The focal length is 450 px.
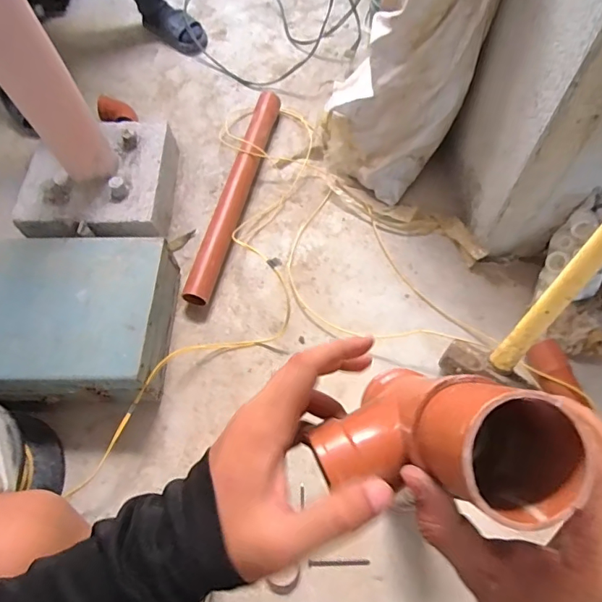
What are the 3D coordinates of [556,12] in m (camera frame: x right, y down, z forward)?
(0.366, -0.413, 0.643)

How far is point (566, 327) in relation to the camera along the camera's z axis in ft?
2.889

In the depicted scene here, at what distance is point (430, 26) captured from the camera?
2.633ft

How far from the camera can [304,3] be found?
4.699 ft

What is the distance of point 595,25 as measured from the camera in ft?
1.841

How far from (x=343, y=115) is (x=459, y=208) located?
1.122 ft

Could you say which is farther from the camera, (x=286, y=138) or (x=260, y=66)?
(x=260, y=66)

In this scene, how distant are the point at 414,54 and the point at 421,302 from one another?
48.4 centimetres

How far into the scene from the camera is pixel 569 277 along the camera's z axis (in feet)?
2.191

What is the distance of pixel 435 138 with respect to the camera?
3.266 ft

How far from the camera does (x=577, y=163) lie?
0.758m

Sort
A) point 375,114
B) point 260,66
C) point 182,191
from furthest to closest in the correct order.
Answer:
point 260,66, point 182,191, point 375,114

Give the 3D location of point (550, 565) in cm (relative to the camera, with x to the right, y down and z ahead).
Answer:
(11.9, 12.7, 21.6)

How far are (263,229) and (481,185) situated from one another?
1.589 feet

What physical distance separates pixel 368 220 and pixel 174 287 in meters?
0.464

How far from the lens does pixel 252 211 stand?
3.522ft

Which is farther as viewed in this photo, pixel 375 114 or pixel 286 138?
pixel 286 138

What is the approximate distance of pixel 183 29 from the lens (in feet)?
4.297

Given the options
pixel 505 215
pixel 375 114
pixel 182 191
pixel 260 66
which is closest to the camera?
pixel 505 215

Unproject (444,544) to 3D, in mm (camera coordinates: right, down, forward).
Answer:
(71, 121, 224)

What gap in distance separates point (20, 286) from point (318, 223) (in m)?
0.628

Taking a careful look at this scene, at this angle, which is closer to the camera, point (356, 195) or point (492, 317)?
point (492, 317)

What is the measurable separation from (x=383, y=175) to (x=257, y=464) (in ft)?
3.001
